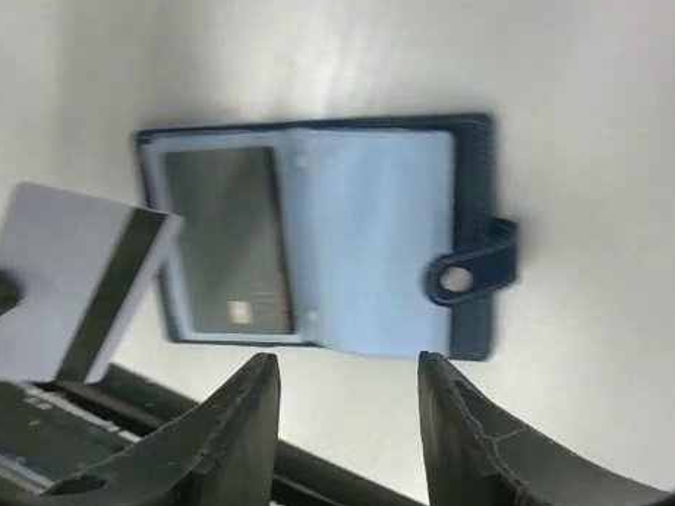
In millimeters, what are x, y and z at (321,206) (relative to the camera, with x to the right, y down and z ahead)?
(-6, -19, 266)

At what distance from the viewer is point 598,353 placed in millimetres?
259

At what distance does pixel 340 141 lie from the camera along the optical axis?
0.255m

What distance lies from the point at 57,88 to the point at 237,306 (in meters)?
0.131

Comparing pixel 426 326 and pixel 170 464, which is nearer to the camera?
pixel 170 464

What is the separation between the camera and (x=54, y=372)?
0.730ft

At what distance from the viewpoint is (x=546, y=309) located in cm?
26.0

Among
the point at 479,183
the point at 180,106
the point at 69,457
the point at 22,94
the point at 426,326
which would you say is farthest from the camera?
the point at 69,457

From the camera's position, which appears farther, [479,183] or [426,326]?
[426,326]

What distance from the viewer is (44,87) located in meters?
0.302

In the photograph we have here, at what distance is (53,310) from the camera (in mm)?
214

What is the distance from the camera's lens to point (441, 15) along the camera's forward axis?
240 millimetres

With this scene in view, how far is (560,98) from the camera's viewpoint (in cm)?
23.6

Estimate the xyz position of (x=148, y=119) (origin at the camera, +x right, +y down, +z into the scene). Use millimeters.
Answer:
(-85, -60, 291)

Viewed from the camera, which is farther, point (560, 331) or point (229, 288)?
point (229, 288)

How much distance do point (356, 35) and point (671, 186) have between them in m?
0.132

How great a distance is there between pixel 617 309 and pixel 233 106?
7.11 inches

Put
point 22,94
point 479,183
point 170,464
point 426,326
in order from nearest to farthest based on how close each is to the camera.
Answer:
point 170,464, point 479,183, point 426,326, point 22,94

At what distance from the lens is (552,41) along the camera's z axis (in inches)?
9.11

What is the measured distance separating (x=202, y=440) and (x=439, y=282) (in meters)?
0.155

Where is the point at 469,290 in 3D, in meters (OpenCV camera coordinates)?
(0.050, 0.014, 0.237)

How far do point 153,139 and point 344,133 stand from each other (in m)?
0.090

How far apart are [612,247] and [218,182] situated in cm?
16.4
